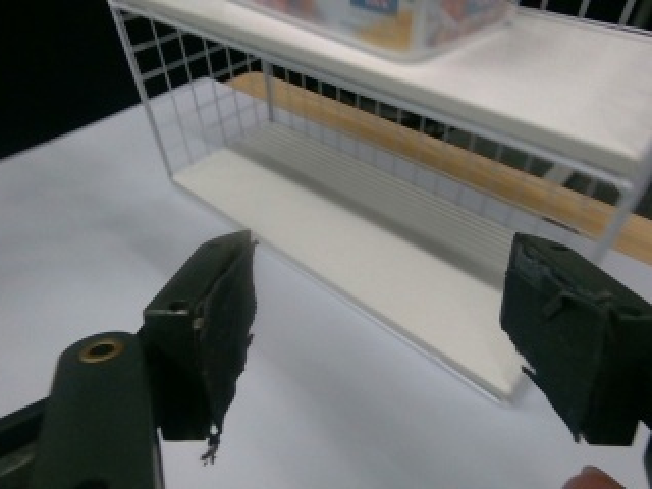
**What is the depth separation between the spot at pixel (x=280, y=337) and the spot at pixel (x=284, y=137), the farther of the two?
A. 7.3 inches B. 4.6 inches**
A. 7.3 inches

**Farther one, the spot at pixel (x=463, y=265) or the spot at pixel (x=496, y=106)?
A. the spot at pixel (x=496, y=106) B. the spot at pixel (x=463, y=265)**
B. the spot at pixel (x=463, y=265)

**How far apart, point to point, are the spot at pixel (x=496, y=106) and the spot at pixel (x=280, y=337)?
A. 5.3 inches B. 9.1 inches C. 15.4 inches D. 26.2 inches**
B. 9.1 inches

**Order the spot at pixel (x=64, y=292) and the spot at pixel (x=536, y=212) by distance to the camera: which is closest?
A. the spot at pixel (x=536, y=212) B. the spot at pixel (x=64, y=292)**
B. the spot at pixel (x=64, y=292)

